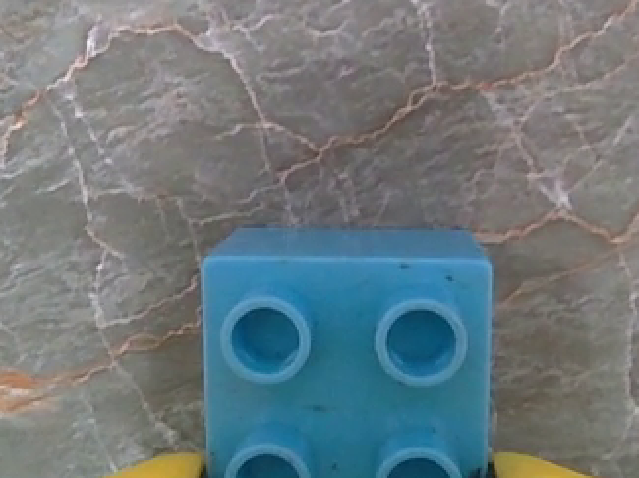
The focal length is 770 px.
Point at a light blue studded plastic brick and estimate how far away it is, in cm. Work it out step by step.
Location: (345, 337)
Edges: (207, 455), (486, 455)
Span in pixels = 486 - 207 = 279 px
Actual span ≈ 3.1 cm
Distance from the camera = focal length * actual span / span in pixels = 770 * 3.1 / 279 = 8.6 cm
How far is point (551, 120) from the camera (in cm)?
9.9
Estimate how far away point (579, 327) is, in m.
0.102
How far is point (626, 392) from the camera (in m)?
0.103
